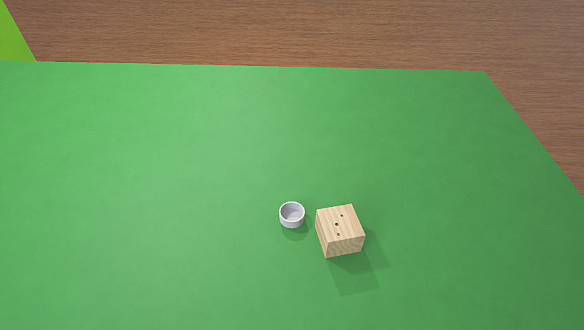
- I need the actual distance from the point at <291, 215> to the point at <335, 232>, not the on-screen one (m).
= 0.10
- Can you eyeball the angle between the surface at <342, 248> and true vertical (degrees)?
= 0
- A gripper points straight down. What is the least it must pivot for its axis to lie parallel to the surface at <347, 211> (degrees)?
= 90
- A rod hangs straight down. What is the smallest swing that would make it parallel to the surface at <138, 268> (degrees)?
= 90
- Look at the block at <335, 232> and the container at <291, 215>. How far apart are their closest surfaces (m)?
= 0.02
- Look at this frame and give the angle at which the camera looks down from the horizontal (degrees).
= 45
